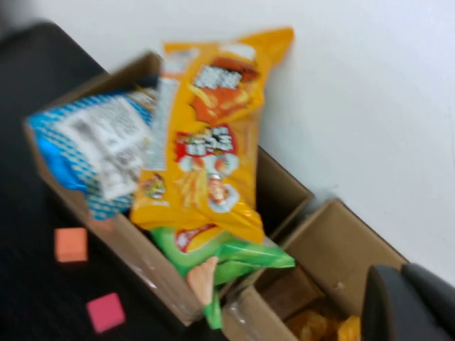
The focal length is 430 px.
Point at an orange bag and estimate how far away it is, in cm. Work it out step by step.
Location: (197, 179)
Edge pixels: (196, 228), (224, 42)
Apparent size = √((224 - 196)² + (228 - 42)²) = 188 px
True size ≈ 19.9 cm
Depth = focal length · true size / apparent size = 430 · 19.9 / 188 = 45.5 cm
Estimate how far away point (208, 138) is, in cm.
43.3
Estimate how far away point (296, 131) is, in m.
0.55
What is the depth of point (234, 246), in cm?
46.9
